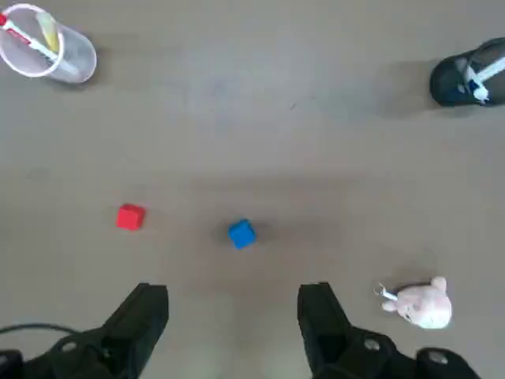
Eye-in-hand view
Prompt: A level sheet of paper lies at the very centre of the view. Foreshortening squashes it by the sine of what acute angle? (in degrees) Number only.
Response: 79

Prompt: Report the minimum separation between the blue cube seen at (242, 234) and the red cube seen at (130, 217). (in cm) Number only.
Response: 15.2

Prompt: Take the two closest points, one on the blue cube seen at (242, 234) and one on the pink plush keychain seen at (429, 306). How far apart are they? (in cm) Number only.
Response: 26.5

